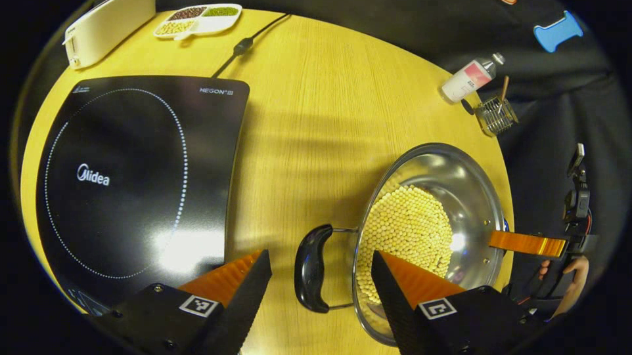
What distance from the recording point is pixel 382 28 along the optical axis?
0.338 metres

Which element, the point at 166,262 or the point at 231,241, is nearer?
the point at 166,262

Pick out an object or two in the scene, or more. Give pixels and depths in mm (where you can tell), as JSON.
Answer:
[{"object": "pot", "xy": [428, 222], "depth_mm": 246}, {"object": "cream toaster", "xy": [109, 22]}, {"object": "cable", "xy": [244, 45]}, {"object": "induction cooktop", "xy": [133, 170]}, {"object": "white divided dish", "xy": [199, 21]}]

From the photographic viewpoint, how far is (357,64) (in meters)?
0.310

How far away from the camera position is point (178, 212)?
129 mm

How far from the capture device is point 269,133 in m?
0.225

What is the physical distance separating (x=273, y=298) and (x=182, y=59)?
35.8cm

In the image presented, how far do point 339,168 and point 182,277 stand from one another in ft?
0.667

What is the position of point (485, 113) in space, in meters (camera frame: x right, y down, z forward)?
(0.454, -0.187, 0.400)

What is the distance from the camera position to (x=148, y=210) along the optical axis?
12.0cm

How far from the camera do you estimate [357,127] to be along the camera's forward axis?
26.7 cm

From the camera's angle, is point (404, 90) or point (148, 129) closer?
point (148, 129)

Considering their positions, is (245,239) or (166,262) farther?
(245,239)

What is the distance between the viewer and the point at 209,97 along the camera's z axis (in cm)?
16.1

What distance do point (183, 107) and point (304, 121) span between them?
0.141 m

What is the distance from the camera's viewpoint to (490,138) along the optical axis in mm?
434

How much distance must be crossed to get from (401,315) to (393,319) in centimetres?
1.3

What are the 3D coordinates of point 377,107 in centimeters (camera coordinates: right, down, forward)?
(9.3, -12.1, 29.3)
